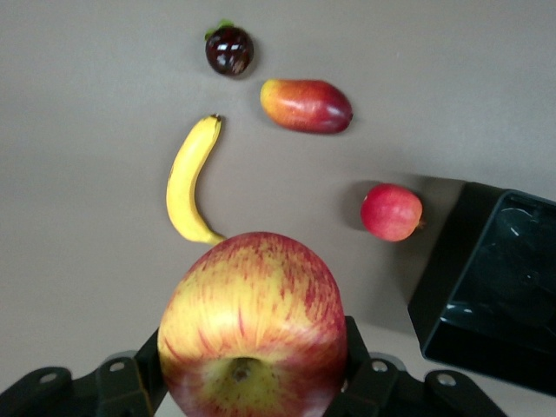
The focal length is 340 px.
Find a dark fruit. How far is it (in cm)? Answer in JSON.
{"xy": [228, 48], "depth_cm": 40.8}
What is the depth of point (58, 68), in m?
0.47
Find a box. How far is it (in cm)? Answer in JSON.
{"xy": [481, 307], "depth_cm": 53.2}
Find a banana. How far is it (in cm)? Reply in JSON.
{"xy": [186, 219], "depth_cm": 48.5}
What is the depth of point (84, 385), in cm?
10.8
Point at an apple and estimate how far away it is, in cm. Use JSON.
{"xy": [254, 338], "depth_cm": 10.5}
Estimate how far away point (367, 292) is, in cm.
53.8
